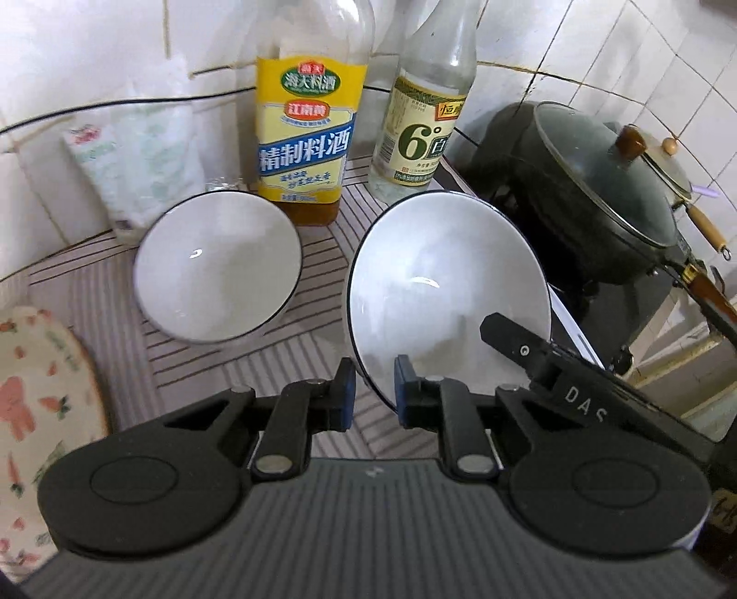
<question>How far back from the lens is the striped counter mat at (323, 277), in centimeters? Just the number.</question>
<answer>29.2</answer>
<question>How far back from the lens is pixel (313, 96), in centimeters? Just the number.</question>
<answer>20.1</answer>
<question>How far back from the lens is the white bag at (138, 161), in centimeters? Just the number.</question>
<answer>19.6</answer>
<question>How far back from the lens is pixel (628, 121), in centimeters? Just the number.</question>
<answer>65.0</answer>
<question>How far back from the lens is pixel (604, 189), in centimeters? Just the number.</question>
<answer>29.7</answer>
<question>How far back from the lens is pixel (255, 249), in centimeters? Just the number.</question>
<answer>25.2</answer>
